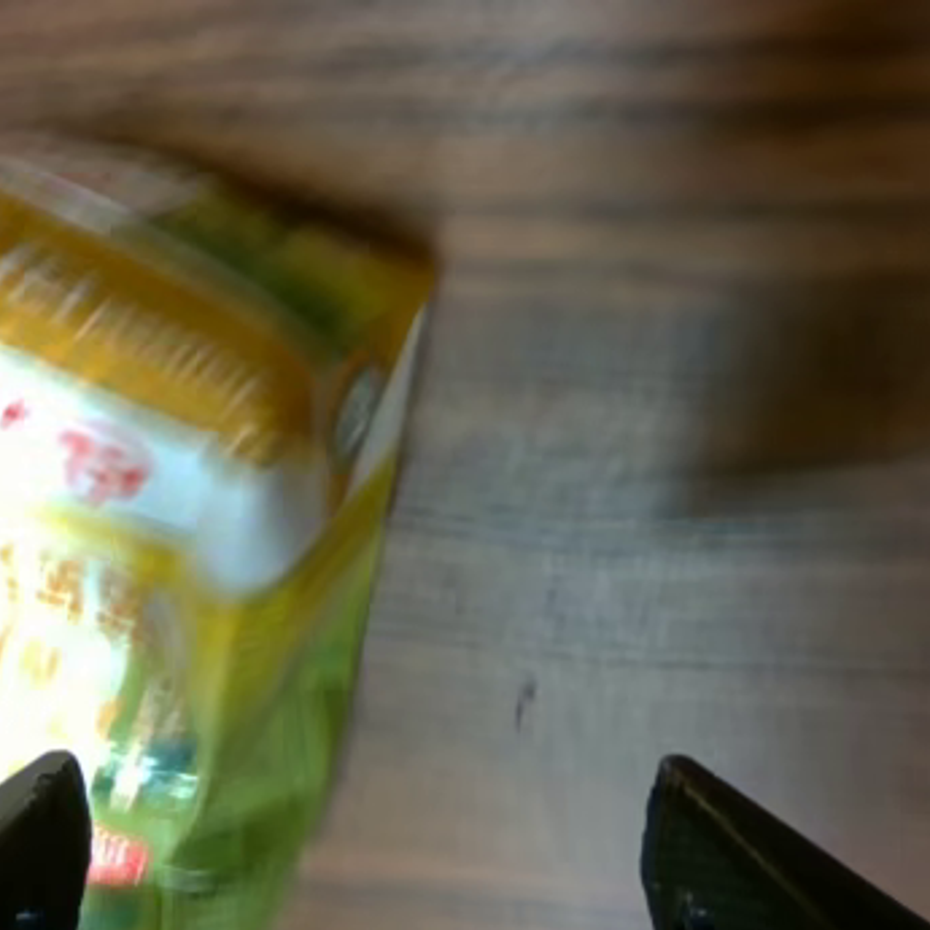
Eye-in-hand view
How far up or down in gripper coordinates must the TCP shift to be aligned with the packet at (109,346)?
48mm up

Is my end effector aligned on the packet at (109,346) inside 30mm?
no

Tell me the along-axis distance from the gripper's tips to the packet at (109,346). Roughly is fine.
10mm

